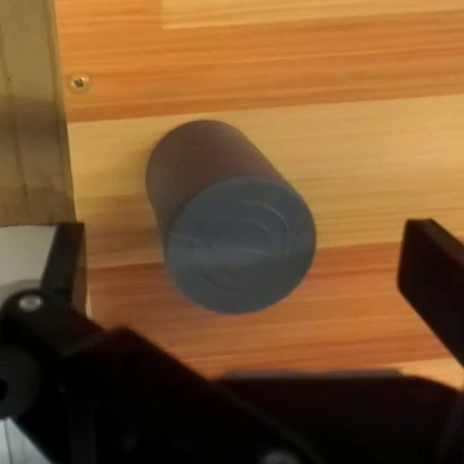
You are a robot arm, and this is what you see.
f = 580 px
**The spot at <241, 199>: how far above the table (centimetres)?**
It's 6.6 cm up.

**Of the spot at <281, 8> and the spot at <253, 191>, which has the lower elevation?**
The spot at <281, 8> is lower.

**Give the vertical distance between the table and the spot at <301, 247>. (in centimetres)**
It's 6.9 cm up.

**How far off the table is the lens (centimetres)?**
The camera is at 20.8 cm.

